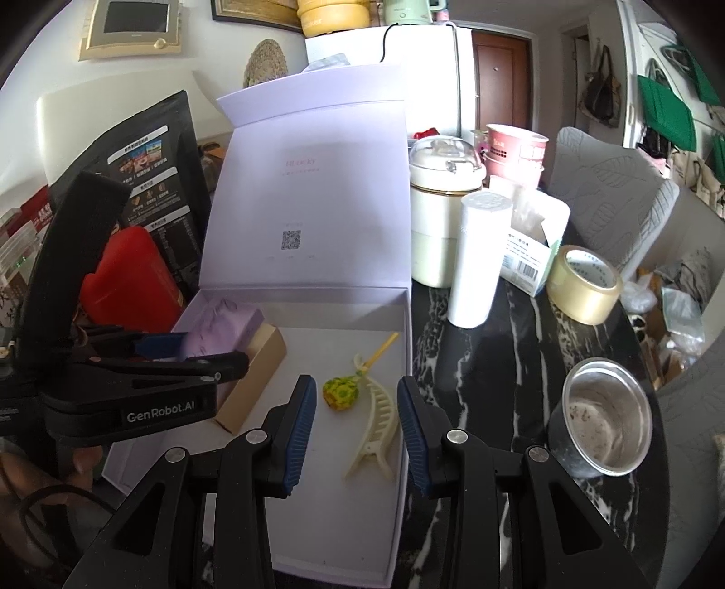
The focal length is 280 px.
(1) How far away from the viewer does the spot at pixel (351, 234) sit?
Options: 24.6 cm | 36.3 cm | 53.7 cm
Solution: 24.6 cm
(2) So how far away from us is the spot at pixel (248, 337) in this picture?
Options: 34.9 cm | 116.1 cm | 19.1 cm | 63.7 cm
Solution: 19.1 cm
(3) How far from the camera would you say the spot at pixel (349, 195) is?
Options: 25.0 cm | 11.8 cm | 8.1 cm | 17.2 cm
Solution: 25.0 cm
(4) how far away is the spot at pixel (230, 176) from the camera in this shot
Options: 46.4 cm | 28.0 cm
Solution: 28.0 cm
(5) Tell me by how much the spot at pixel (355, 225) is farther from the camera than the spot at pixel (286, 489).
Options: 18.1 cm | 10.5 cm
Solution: 18.1 cm
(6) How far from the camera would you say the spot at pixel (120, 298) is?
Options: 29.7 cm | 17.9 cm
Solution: 17.9 cm
